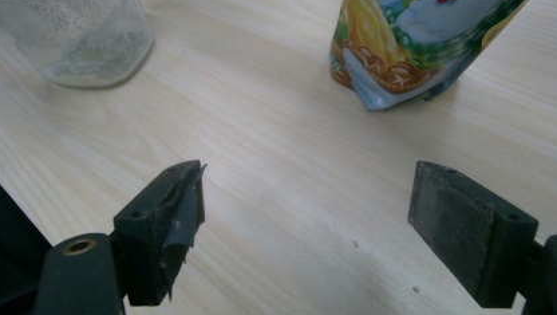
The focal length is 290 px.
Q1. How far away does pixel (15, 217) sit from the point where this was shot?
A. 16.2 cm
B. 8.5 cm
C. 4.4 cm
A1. A

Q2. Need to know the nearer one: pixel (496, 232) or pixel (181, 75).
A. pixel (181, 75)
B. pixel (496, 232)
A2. B

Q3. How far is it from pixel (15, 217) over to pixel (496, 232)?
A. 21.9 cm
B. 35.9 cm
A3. A

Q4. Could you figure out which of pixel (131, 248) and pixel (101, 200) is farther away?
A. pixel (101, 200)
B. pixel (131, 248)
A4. A

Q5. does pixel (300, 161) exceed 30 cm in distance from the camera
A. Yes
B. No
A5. B

